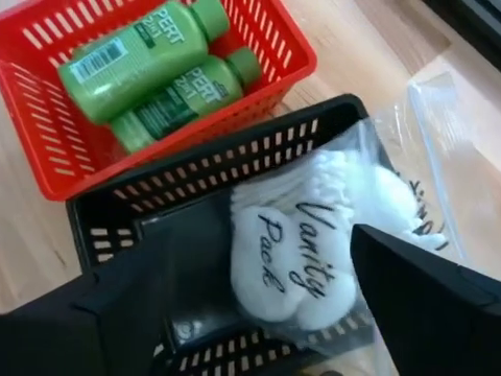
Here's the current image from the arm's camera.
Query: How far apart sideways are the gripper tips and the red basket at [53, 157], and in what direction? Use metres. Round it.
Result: Looks like 0.11 metres left.
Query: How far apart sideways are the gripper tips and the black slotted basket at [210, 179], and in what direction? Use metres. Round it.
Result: Looks like 0.03 metres left.
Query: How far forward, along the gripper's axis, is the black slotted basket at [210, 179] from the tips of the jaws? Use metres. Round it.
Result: Roughly 0.09 metres ahead of the tips.
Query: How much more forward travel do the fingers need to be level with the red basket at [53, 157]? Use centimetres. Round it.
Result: Approximately 8 centimetres.
